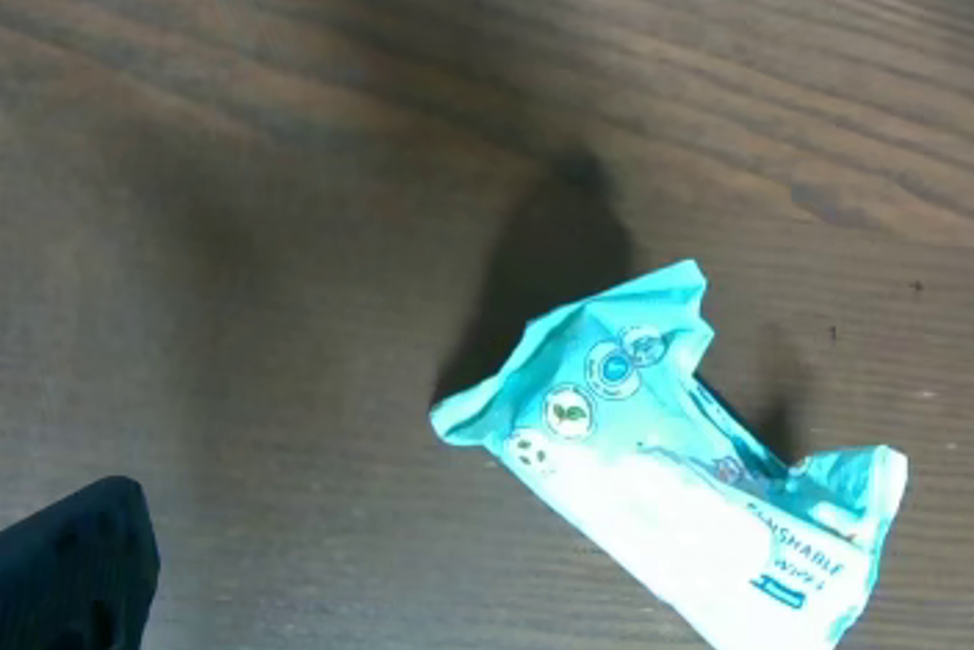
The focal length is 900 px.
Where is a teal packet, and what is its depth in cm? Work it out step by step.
Position in the image: (745, 532)
Edge pixels: (531, 320), (867, 595)
Apparent size = sqrt((867 - 531)^2 + (595 - 320)^2) = 434 px
Real size ≈ 10.6 cm
Distance = focal length * real size / apparent size = 900 * 10.6 / 434 = 22.0 cm
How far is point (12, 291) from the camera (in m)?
0.217
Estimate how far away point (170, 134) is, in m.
0.238
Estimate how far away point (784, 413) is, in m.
0.272
